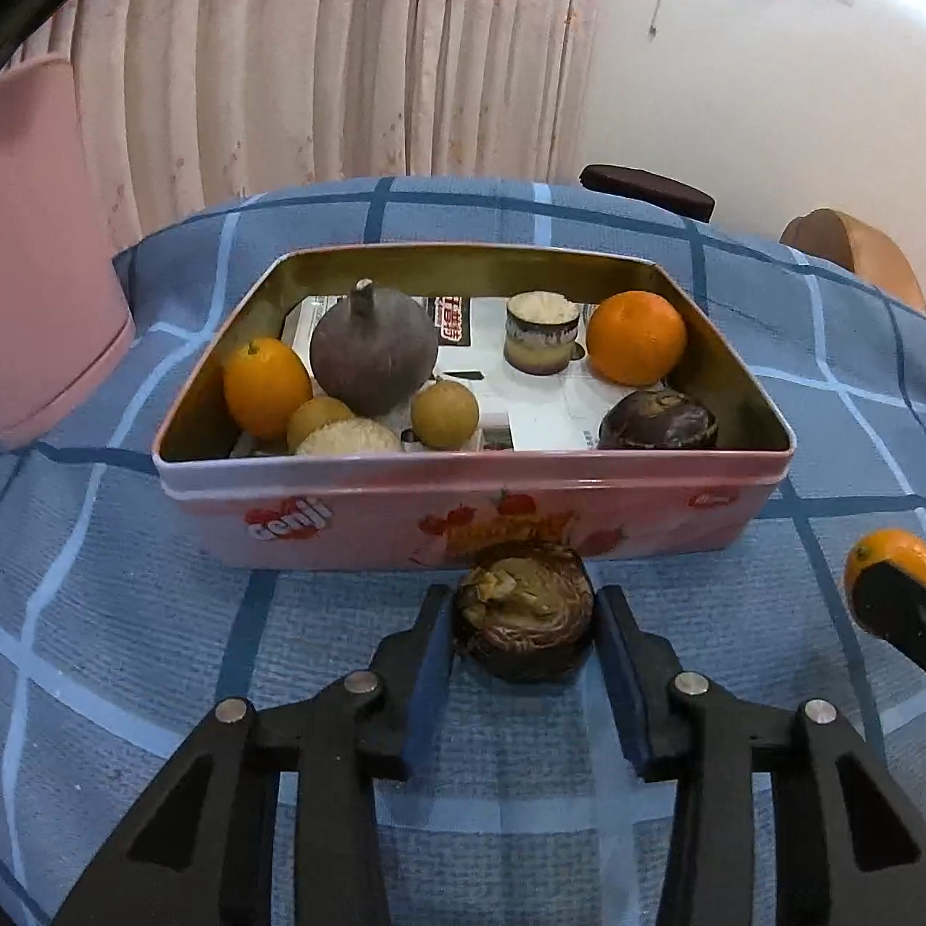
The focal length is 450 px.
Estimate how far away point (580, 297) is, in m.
0.232
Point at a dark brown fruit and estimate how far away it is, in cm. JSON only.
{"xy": [524, 611], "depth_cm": 10.7}
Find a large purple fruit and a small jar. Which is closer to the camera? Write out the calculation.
Large purple fruit: at (374, 359), depth ~ 14.7 cm
Small jar: at (543, 332), depth ~ 18.6 cm
Comparison: 14.7 < 18.6
Closer: large purple fruit
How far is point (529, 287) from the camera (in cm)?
22.4
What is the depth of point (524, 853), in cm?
8.3
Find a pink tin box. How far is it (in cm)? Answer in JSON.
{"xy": [387, 510], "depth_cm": 11.1}
